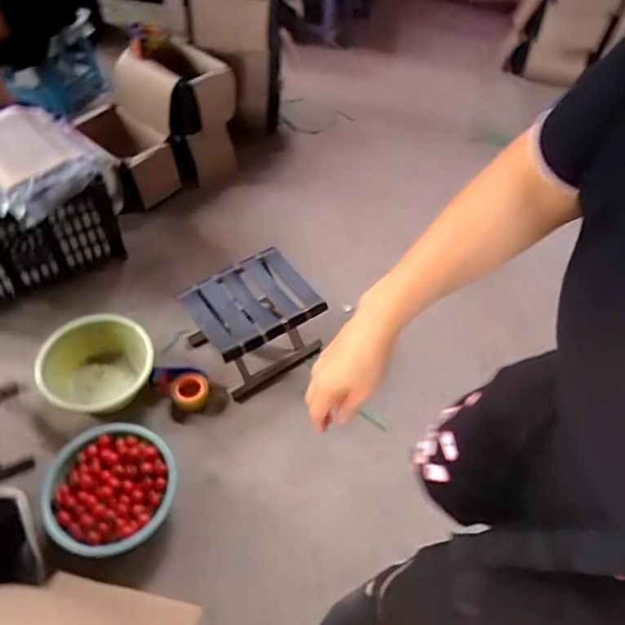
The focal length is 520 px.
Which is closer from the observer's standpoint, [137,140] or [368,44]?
[137,140]

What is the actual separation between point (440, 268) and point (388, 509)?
828mm

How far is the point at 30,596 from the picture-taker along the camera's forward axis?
719mm

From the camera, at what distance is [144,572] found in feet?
3.382

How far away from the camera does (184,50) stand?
1.670 meters

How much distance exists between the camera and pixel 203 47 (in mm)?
1705

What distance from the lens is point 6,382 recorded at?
1.327 m

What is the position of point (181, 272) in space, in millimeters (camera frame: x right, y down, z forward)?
(-425, -131, 1692)

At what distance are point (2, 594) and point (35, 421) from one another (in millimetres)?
591

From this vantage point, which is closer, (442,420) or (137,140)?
(442,420)

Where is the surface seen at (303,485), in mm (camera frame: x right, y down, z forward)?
(-20, 394, 1190)

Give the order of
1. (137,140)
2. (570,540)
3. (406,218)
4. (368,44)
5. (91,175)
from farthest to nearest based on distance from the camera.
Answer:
(368,44) > (406,218) > (137,140) > (91,175) > (570,540)

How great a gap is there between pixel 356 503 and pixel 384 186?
4.418 ft

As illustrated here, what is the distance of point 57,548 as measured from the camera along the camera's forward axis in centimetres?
100.8

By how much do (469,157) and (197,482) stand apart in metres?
1.771

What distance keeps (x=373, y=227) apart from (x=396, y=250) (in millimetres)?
134

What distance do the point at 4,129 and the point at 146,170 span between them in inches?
17.54

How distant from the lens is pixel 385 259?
2032 mm

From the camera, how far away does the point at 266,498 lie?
1.169 m

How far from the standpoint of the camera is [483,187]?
1.476ft

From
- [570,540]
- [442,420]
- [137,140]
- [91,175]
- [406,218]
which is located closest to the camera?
[570,540]

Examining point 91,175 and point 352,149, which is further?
point 352,149

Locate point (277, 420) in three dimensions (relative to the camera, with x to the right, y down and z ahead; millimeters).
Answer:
(-88, 268, 1295)
